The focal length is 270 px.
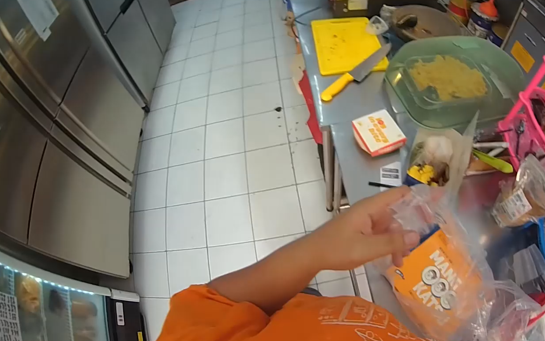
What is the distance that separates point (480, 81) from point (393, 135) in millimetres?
408

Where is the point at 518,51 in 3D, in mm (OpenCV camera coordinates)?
(1769, -860, 1217)

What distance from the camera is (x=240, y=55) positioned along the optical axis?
233.8 cm

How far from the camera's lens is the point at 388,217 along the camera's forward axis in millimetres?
239

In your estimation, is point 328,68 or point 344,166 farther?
point 328,68

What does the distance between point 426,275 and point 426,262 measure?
31mm

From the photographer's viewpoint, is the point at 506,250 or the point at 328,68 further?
the point at 328,68

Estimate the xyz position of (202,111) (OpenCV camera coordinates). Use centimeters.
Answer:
(-57.6, -45.5, 209.8)

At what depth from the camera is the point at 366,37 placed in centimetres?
89.0

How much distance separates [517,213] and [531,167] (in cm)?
12.8

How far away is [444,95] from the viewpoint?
27.41 inches

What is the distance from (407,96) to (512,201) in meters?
0.45

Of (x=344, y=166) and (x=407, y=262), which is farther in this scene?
(x=344, y=166)

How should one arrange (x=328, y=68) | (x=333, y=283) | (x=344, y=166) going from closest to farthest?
(x=344, y=166) < (x=328, y=68) < (x=333, y=283)

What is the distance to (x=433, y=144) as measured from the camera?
23.64 inches

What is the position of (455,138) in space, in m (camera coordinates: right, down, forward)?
(0.482, -0.077, 0.597)

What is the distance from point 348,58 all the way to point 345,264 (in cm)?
79.9

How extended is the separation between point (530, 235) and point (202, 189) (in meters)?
1.74

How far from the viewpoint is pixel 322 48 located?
3.004 feet

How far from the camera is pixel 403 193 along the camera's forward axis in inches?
9.18

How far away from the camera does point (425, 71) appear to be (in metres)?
0.73

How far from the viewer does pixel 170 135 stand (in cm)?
206.7

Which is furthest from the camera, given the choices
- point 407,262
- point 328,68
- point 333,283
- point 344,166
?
point 333,283
